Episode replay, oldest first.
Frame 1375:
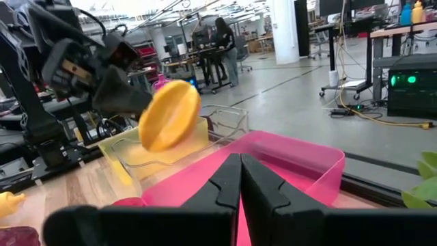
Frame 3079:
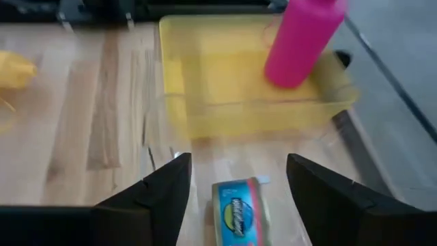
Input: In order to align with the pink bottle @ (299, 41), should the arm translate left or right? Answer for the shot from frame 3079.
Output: Should be right.
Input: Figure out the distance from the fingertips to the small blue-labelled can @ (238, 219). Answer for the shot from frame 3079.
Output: The gap is 3.7 inches.
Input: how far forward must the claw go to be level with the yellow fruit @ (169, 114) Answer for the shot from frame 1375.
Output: About 7.0 inches.
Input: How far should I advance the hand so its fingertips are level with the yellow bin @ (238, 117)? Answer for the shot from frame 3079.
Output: Around 6.6 inches forward.
